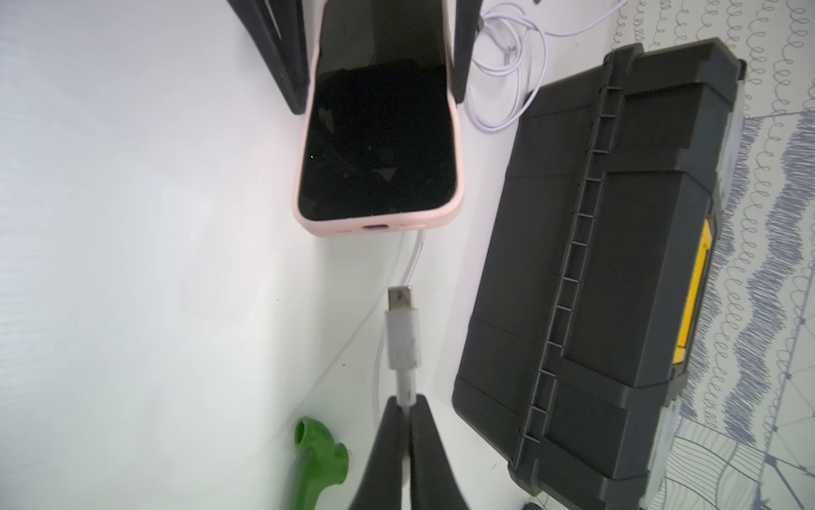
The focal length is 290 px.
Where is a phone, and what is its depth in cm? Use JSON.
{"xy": [380, 179], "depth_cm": 12.5}
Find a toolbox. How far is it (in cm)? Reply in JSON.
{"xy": [573, 378], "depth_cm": 25.7}
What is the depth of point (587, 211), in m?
0.274
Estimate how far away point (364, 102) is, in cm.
13.9
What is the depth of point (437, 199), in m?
0.119
